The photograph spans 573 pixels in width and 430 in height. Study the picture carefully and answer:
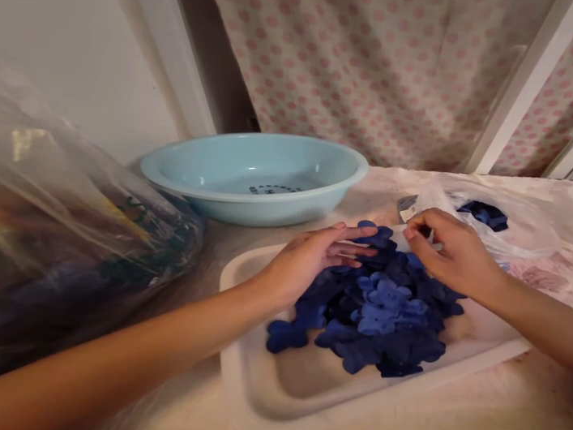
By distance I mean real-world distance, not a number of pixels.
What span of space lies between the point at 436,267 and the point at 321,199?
0.242 meters

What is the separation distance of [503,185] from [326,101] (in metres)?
0.582

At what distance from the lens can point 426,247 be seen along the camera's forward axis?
20.4 cm

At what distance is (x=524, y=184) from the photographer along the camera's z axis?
0.554 meters

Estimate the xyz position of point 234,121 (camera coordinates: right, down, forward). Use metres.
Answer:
(-0.144, -0.367, 0.844)

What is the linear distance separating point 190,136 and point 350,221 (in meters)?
0.525

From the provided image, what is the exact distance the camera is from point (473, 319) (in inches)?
10.01

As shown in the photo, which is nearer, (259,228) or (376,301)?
(376,301)

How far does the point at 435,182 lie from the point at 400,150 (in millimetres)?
571

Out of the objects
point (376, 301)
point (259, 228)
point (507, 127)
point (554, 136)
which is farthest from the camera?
point (554, 136)

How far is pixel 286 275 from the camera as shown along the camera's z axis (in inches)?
7.77

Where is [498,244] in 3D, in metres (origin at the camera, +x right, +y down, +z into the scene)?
(0.271, 0.053, 0.269)

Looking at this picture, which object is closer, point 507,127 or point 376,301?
point 376,301

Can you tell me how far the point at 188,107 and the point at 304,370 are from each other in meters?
0.745

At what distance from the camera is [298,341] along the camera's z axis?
10.47 inches

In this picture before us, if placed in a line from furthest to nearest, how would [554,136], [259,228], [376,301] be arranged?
[554,136] → [259,228] → [376,301]

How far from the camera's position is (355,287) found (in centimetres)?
27.0

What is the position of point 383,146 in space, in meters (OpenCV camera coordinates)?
(0.301, -0.291, 0.765)

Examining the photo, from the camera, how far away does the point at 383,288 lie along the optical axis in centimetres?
25.8

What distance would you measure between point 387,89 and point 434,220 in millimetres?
648

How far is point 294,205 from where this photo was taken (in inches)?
14.98

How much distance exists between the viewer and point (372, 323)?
242 mm

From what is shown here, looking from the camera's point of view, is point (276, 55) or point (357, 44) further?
point (276, 55)
